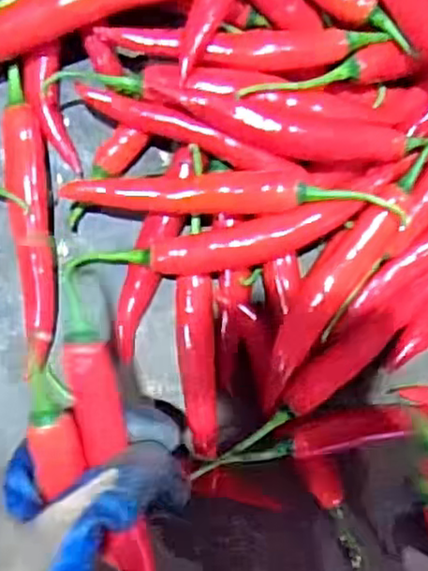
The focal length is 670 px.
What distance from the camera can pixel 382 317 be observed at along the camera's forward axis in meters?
0.37

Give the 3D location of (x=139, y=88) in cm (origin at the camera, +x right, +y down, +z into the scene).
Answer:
(-3.9, -10.2, 35.1)

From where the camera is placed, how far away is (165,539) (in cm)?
37.9

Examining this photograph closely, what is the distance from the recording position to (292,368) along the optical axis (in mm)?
359

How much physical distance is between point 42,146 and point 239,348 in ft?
0.51

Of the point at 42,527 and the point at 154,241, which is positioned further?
the point at 154,241

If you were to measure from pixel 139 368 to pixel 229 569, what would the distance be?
13.3 centimetres

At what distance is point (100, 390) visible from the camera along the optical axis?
0.955 ft

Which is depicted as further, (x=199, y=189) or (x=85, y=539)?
(x=199, y=189)

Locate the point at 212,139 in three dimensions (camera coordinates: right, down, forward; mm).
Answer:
(-1, -78, 363)

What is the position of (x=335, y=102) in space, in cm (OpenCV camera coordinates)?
(6.8, -10.1, 37.4)

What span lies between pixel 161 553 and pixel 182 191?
0.21m

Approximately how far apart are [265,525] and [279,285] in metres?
0.15

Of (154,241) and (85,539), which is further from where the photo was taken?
(154,241)

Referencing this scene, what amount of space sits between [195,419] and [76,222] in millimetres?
129

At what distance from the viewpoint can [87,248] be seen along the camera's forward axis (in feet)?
1.24

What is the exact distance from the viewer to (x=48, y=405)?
274mm

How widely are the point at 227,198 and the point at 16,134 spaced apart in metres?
0.12

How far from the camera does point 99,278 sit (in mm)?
381

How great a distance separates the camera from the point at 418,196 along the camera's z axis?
35.8 centimetres

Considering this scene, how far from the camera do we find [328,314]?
0.36 m
